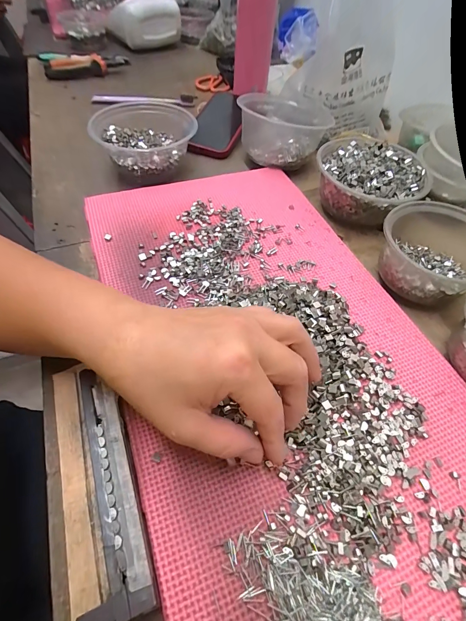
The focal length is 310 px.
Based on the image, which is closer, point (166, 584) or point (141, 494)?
point (166, 584)

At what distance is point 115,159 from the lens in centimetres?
40.2

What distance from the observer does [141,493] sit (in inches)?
8.09

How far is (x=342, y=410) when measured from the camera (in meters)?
0.242

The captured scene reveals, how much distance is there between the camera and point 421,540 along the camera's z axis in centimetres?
19.7

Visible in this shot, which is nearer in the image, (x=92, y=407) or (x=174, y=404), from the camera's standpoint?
(x=174, y=404)

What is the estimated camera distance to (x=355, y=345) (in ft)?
0.907

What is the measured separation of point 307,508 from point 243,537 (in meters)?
0.045

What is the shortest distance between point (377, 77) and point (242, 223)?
315 millimetres

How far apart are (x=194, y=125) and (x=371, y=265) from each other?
0.985 feet

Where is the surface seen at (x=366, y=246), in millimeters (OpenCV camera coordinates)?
(166, -79, 384)

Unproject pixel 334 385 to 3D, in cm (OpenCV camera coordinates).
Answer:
(8.1, 6.0, 24.7)

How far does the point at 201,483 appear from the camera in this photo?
0.689ft

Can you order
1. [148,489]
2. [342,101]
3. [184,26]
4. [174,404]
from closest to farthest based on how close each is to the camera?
[174,404], [148,489], [342,101], [184,26]

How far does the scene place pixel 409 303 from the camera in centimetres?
33.2

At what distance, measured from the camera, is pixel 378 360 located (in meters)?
0.271

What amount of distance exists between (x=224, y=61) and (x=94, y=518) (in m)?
0.829

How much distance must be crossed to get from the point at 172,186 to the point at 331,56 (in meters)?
0.265

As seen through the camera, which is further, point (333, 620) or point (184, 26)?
point (184, 26)

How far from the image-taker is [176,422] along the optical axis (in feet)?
0.539

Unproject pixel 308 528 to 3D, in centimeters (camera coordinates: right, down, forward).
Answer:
(4.8, 13.8, 19.7)

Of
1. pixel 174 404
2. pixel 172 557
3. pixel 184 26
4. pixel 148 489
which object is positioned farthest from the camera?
pixel 184 26

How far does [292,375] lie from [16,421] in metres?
0.374
